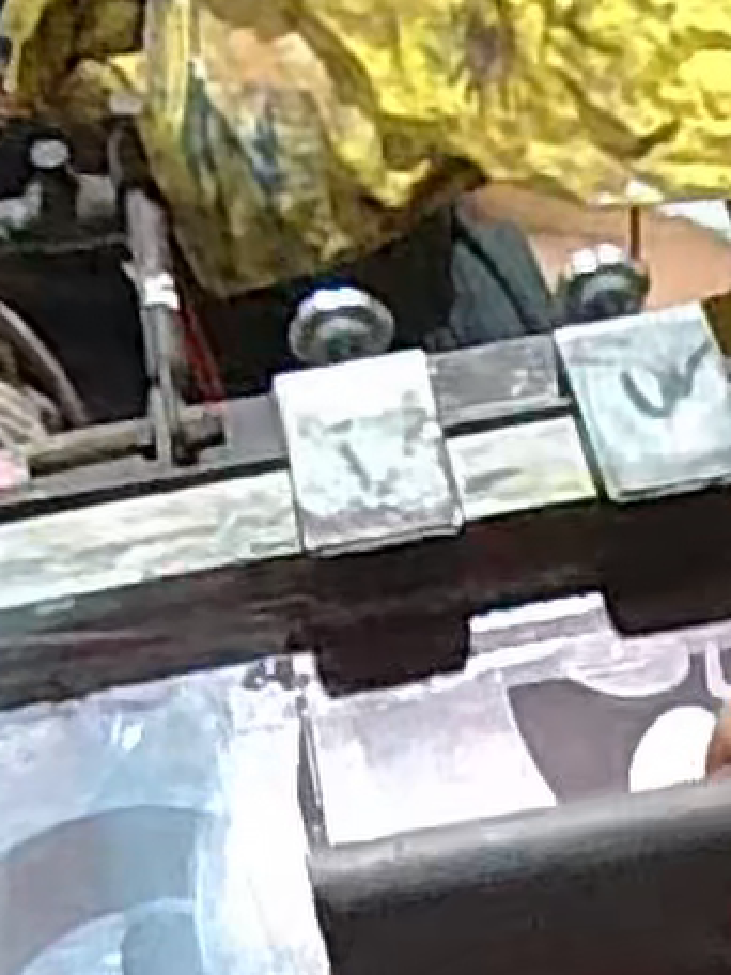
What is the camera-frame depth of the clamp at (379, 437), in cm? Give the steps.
Edge pixels: (339, 286), (384, 546)
Actual span parallel to the image plane: about 8.9 cm
Apparent span = sqrt((384 - 339)^2 + (546 - 286)^2) = 264 px
Focal length: about 1710 px
Depth = focal length * actual span / apparent span = 1710 * 8.9 / 264 = 57.6 cm
